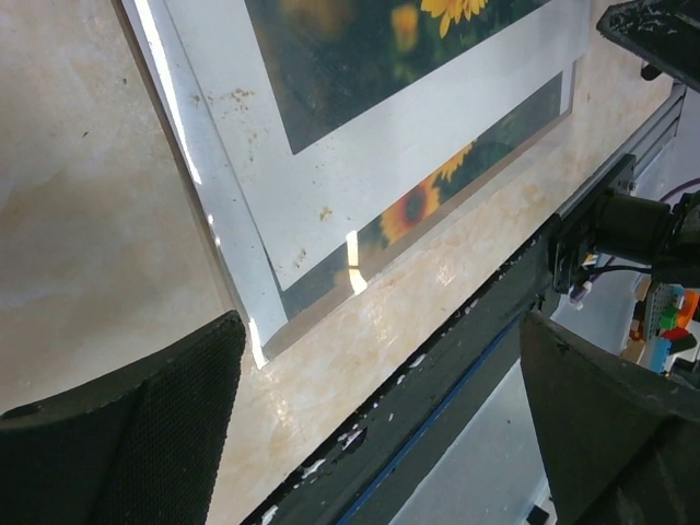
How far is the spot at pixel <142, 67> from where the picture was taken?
13.7 cm.
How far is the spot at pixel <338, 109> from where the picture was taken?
19.1 cm.
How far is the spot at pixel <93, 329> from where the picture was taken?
15.1 cm.
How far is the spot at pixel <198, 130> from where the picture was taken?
15.4 cm.
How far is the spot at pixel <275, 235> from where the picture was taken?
19.0 cm.
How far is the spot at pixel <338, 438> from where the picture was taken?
27.0 cm.
